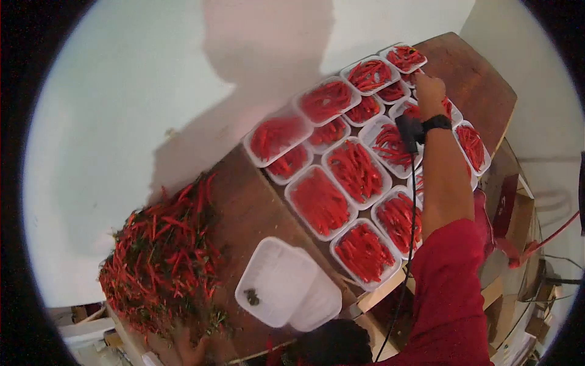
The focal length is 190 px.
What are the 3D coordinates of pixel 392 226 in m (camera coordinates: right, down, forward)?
(0.155, 0.062, 0.324)

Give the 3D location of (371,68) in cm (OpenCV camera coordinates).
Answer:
(14.5, -28.9, 34.7)

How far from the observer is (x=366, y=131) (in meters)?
0.356

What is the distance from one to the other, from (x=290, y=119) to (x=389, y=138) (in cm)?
20.9

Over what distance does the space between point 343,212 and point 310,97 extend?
23.9cm

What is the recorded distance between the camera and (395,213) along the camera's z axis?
32.7 cm

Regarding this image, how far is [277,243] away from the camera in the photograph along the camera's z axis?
25.3 cm

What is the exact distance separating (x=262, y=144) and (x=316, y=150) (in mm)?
108

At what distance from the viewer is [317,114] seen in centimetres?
34.8

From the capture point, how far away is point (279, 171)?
0.367 metres

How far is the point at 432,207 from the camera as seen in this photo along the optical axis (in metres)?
0.209

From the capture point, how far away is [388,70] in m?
0.343

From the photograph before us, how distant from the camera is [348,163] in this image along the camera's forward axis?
349 millimetres

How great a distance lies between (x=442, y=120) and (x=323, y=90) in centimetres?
24.1

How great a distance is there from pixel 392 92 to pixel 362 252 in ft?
1.156

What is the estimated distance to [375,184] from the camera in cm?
34.1

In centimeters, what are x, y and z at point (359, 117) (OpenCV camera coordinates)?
(10.5, -15.9, 35.7)
